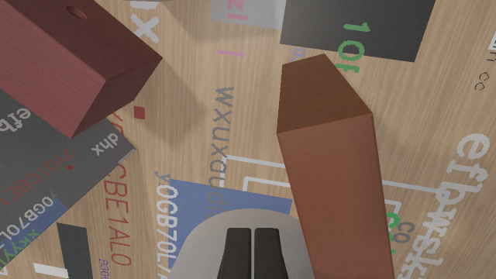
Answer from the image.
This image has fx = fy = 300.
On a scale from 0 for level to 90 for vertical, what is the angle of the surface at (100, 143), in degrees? 65 deg
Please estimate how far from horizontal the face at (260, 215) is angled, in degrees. 89 deg
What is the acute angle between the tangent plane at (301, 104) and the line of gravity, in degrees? 0 deg
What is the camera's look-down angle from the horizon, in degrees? 65 deg
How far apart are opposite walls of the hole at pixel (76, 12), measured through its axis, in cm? 1.0 cm
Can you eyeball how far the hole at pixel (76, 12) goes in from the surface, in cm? 0.3 cm
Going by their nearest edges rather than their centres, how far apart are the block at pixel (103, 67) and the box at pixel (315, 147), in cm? 7.3 cm
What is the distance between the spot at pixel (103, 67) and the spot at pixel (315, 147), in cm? 10.2 cm
